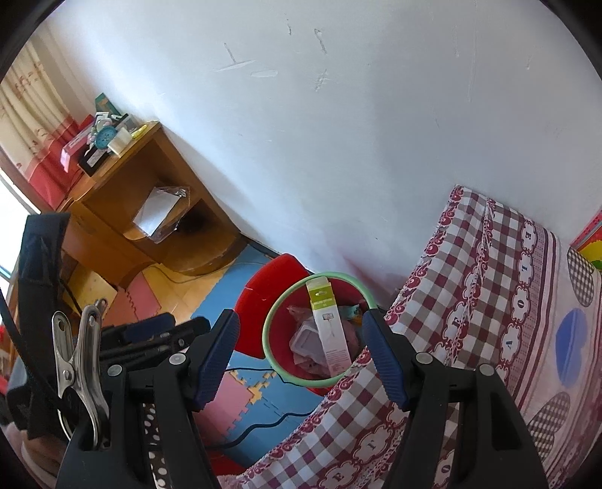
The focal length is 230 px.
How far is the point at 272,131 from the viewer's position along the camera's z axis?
0.350m

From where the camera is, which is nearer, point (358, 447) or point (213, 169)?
point (358, 447)

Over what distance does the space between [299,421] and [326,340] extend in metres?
0.555

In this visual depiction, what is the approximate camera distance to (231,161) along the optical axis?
53.8 cm

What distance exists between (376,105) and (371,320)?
8.84 inches

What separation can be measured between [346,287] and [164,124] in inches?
28.67

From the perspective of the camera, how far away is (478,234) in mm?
182

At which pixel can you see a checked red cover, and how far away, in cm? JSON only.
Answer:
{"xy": [470, 301], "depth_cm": 15.5}

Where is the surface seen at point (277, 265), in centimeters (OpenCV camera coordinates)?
(-6.0, 3.1, 56.8)

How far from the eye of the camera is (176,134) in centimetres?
57.9

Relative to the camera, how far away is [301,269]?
609mm

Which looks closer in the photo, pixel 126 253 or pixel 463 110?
pixel 463 110

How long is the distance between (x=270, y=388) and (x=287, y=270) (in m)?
0.595

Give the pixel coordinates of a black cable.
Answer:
(263,425)

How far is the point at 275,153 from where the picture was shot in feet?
1.323

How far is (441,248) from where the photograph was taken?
19.0 cm

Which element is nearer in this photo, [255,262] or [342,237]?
[342,237]

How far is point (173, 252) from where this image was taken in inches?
49.13

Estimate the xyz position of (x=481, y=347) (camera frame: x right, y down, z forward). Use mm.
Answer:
(146, 78, 135)
